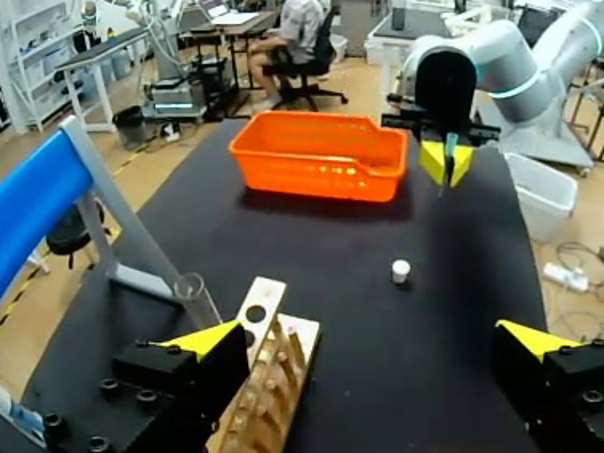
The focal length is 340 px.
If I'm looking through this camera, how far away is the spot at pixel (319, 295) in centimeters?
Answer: Around 44 centimeters.
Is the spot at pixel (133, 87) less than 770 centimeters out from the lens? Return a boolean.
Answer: True
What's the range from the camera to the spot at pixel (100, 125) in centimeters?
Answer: 274 centimeters from the camera.
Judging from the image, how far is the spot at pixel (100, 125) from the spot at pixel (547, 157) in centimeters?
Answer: I'd say 370 centimeters.
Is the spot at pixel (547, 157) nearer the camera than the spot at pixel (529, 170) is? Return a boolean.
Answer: False
